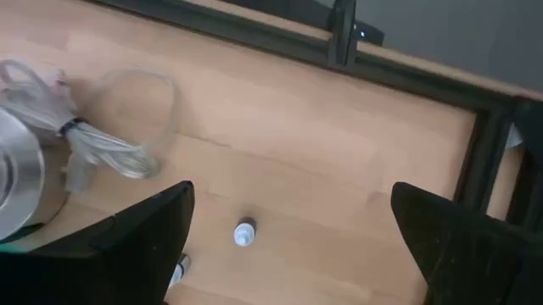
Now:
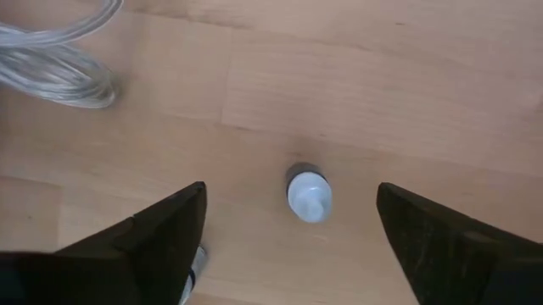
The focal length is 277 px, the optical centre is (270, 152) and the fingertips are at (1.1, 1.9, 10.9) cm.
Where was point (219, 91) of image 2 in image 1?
[209, 176]
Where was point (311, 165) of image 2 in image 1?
[250, 219]
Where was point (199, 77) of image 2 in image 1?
[200, 168]
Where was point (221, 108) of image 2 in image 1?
[209, 184]
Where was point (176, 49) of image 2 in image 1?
[191, 153]
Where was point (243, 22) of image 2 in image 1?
[227, 144]
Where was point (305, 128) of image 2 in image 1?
[251, 199]
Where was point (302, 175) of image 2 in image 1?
[242, 224]
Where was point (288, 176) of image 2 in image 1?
[239, 223]
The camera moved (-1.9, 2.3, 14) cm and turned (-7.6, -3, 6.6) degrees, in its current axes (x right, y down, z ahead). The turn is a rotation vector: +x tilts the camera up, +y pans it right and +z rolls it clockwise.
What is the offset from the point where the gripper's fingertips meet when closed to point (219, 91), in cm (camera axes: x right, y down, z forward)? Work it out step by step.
Match in image 1: (209, 176)
Lens distortion: small
Without the rotation = (209, 176) rotated by (7.6, 3, -6.6) degrees = (225, 145)
Disparity in y = 145 − 91 = 54 px
Pixels from centre = 145 − 152 = -7 px
Depth = (focal length × move down − pixels from centre × move ahead) ÷ disparity = (277 × 2.3 − (-7) × 14) ÷ 54 = (637.1 − (-98)) ÷ 54 = 735.1 ÷ 54 = 13.6 cm
Right of the camera = (x − centre x) × depth ÷ focal length = (219 − 270) × 13.6 ÷ 277 = -2.5 cm
Down from the camera = (y − centre y) × depth ÷ focal length = (91 − 152) × 13.6 ÷ 277 = -3.0 cm
Offset = (right, down, depth) − fingertips = (-2.5, -3.0, 13.6) − (1.1, 1.9, 10.9) = (-3.6, -4.9, 2.7) cm
If I closed now, would that point be between the fingertips? no
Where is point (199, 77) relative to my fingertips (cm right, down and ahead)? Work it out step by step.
Match in image 1: (200, 168)
Lens distortion: small
Without the rotation = (200, 168) rotated by (7.6, 3, -6.6) degrees = (215, 138)
Disparity in y = 138 − 77 = 61 px
Pixels from centre = 138 − 152 = -14 px
Depth = (focal length × move down − pixels from centre × move ahead) ÷ disparity = (277 × 2.3 − (-14) × 14) ÷ 61 = (637.1 − (-196)) ÷ 61 = 833.1 ÷ 61 = 13.7 cm
Right of the camera = (x − centre x) × depth ÷ focal length = (199 − 270) × 13.7 ÷ 277 = -3.5 cm
Down from the camera = (y − centre y) × depth ÷ focal length = (77 − 152) × 13.7 ÷ 277 = -3.7 cm
Offset = (right, down, depth) − fingertips = (-3.5, -3.7, 13.7) − (1.1, 1.9, 10.9) = (-4.6, -5.6, 2.8) cm
If I closed now, would that point be between the fingertips? no
